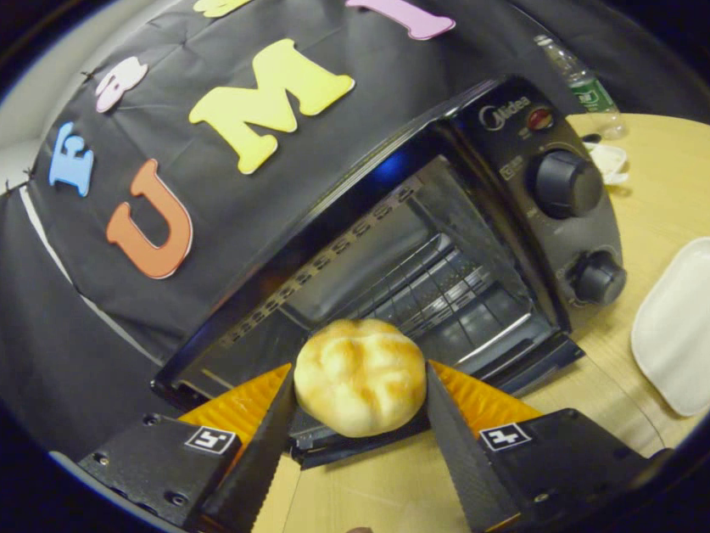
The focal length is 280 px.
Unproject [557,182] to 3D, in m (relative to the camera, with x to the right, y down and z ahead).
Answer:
(0.088, -0.041, 0.090)

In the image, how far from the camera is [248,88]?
0.490m

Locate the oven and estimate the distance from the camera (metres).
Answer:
[422,273], 0.307 metres

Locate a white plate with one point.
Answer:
(694,324)

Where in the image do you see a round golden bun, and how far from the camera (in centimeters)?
[360, 375], 11.7 centimeters

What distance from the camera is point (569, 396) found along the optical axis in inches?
5.15

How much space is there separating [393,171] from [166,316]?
2.781 ft

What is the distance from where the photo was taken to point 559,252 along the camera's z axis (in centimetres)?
12.1

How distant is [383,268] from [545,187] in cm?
25.3

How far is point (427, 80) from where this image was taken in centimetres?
47.5

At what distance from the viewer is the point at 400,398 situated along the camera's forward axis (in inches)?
4.27

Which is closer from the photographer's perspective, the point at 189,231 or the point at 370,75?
the point at 370,75

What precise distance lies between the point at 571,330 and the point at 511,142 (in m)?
0.159

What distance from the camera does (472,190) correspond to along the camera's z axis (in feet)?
0.362

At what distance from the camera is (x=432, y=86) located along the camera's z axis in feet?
1.578

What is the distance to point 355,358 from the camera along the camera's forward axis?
121mm

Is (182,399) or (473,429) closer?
(473,429)

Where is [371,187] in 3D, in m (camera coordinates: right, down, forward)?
(0.006, -0.035, 0.103)

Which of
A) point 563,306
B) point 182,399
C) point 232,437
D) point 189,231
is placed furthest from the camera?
point 189,231

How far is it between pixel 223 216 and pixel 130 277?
1.366 feet
